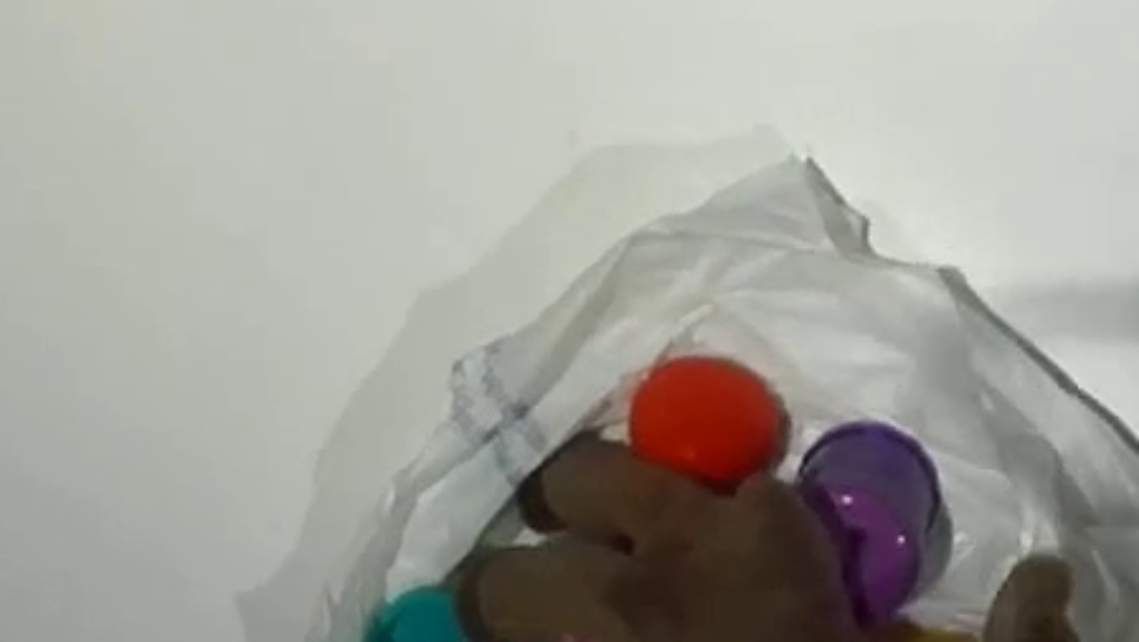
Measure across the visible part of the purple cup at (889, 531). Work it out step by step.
Real size ≈ 5.5 cm
Opposite edges: (844, 424), (915, 592)
Apparent size = √((915 − 844)² + (592 − 424)²) = 182 px
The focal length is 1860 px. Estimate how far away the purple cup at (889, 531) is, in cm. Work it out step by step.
Depth = focal length × real size ÷ apparent size = 1860 × 5.5 ÷ 182 = 56.2 cm
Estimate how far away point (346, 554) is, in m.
0.643
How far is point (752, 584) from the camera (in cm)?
51.9
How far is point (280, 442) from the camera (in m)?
0.631
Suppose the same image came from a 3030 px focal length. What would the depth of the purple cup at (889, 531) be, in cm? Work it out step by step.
Depth = focal length × real size ÷ apparent size = 3030 × 5.5 ÷ 182 = 91.6 cm
